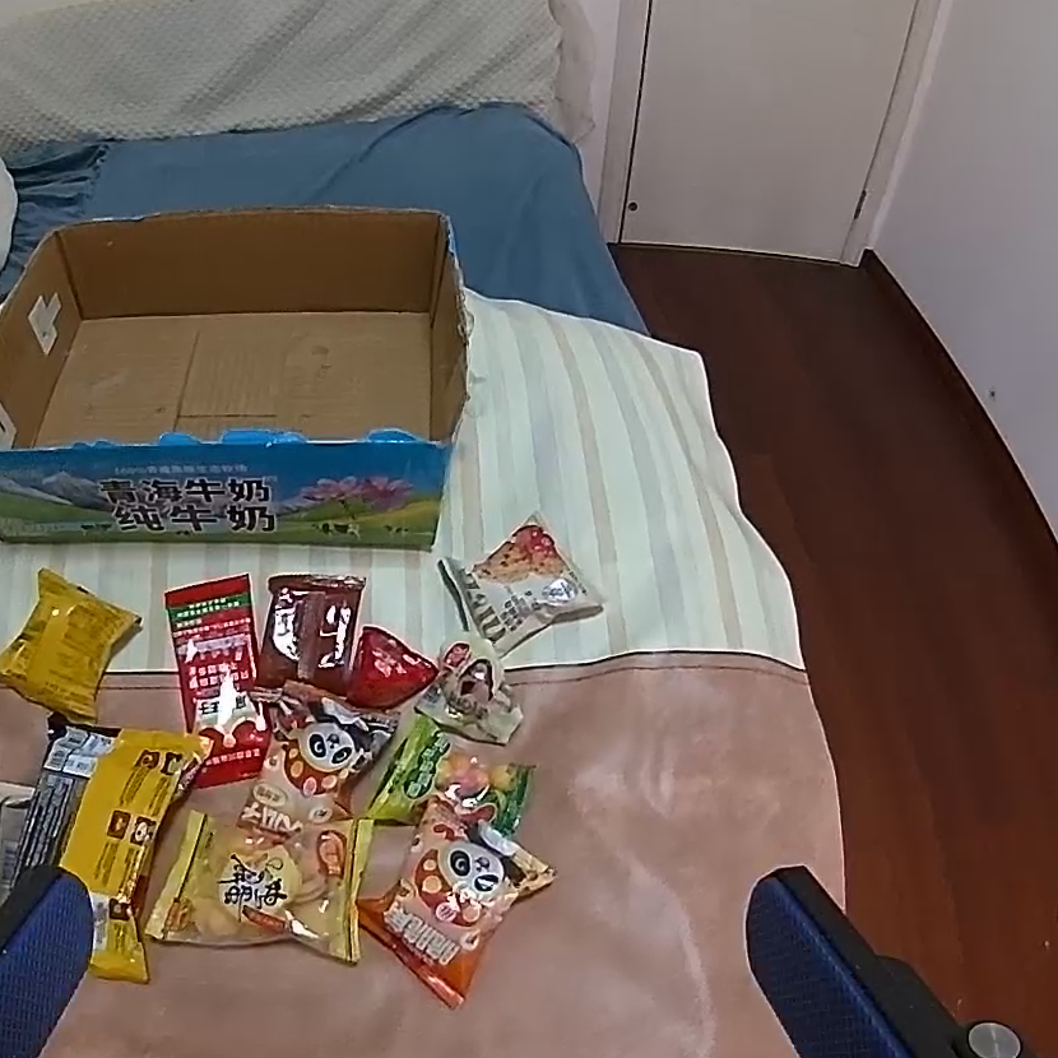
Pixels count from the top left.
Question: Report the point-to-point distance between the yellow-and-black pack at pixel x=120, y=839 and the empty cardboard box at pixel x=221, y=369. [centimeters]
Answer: 40.8 centimeters

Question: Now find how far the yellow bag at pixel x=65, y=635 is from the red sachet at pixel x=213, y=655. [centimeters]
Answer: 10.9 centimeters

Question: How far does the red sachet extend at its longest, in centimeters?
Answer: 14.5 centimeters

